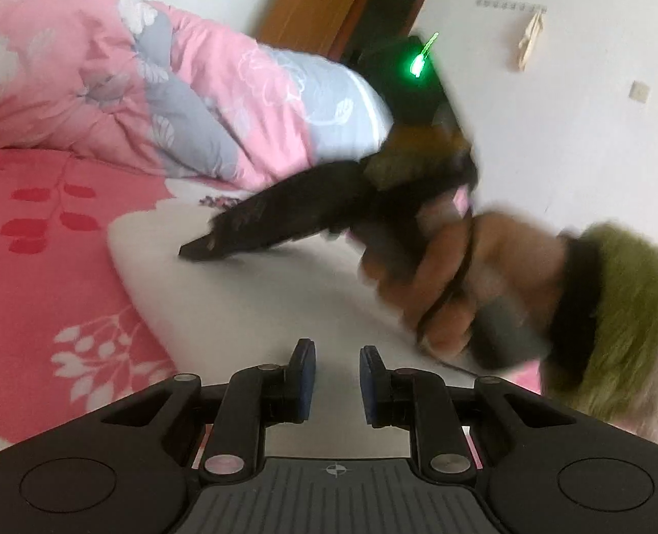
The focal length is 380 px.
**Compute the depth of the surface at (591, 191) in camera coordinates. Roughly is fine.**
~48 inches

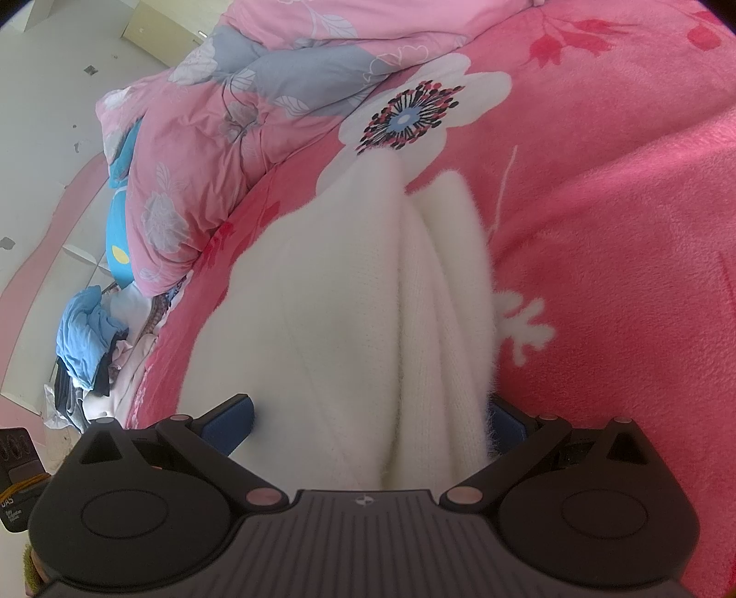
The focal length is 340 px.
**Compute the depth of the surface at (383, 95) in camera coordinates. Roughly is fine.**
~14 inches

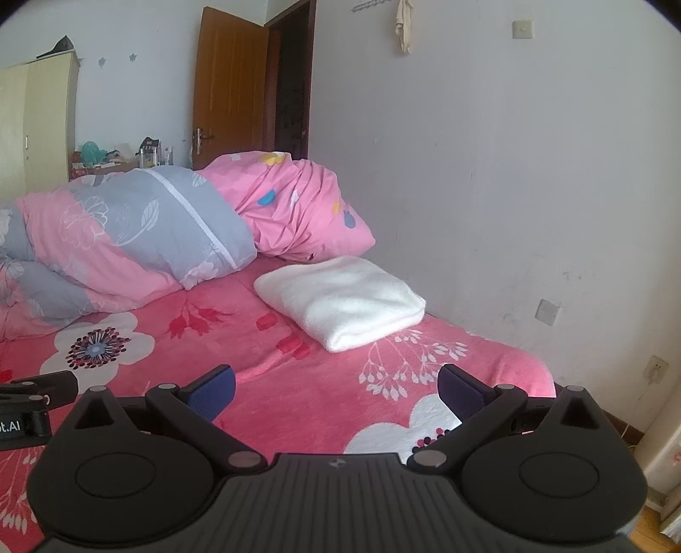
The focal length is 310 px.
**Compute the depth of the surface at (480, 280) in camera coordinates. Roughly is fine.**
~57 inches

